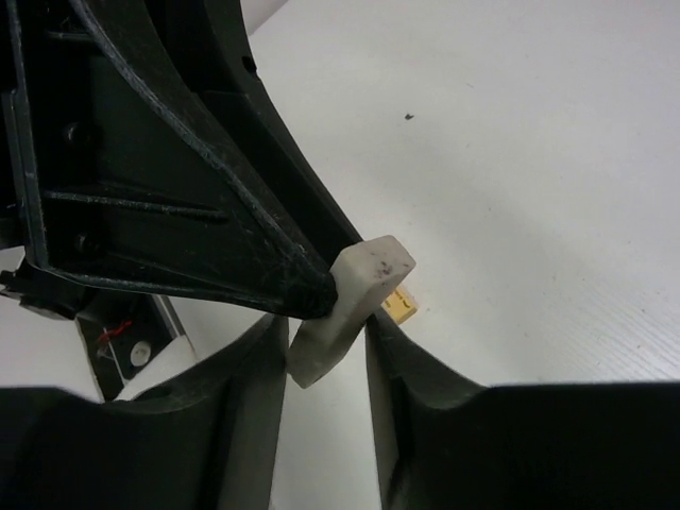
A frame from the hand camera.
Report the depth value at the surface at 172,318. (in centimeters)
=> Around 49.4 centimeters.
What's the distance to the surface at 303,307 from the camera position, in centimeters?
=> 11.0 centimeters or so.
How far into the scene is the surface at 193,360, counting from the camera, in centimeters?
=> That's 45.3 centimeters.
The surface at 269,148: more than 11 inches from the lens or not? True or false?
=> false
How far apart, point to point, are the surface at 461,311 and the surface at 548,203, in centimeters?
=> Best guess: 12.5 centimeters.
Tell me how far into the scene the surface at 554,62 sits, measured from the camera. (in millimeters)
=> It's roughly 430 millimeters from the lens.
